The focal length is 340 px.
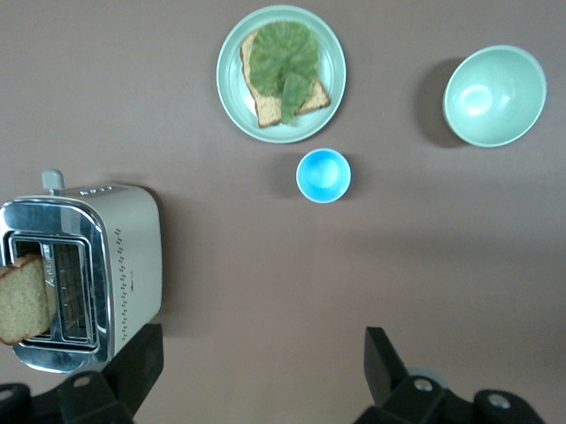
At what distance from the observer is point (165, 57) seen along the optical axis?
0.554 m

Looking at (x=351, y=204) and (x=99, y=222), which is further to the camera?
(x=351, y=204)

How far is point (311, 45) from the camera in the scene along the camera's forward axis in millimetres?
503

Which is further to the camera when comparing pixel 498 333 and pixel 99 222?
pixel 498 333

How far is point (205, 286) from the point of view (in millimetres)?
626

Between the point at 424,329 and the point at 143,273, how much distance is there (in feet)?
1.602

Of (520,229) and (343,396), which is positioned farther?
(343,396)

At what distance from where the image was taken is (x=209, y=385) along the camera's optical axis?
26.27 inches

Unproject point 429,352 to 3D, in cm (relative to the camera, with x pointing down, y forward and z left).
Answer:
(24.7, 61.6, -26.0)

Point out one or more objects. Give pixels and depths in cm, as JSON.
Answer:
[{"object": "bread slice", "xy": [23, 299], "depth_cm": 44.0}]

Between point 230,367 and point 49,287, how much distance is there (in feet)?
1.142

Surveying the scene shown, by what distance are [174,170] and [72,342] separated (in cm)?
29.9

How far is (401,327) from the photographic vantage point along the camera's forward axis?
2.007ft

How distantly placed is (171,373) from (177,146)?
1.439 ft

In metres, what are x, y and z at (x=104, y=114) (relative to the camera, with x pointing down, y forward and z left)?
(-0.173, 0.579, 0.308)

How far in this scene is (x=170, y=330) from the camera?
0.650m

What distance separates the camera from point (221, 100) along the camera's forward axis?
0.534m

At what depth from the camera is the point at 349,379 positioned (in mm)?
640
